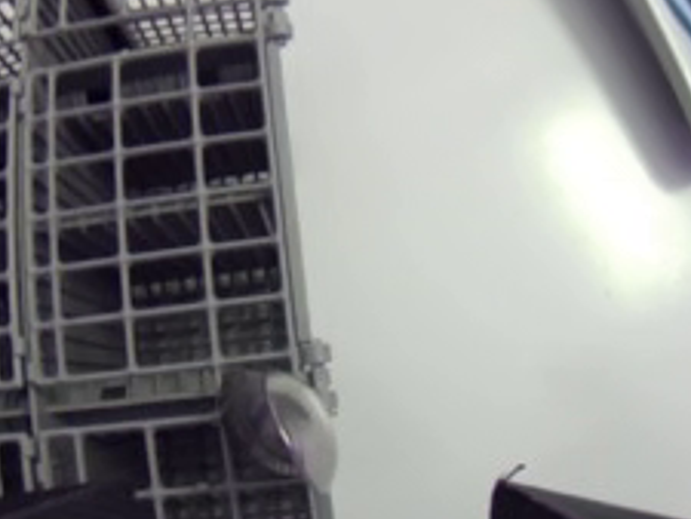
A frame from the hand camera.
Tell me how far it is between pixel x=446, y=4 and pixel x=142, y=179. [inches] Approx. 7.8 inches.
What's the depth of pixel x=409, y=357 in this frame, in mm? Approx. 288 millimetres.
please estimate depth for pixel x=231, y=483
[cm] Approx. 15.6 centimetres.
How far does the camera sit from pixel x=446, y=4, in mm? Approx. 319 millimetres.
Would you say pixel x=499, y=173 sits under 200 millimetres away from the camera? No.
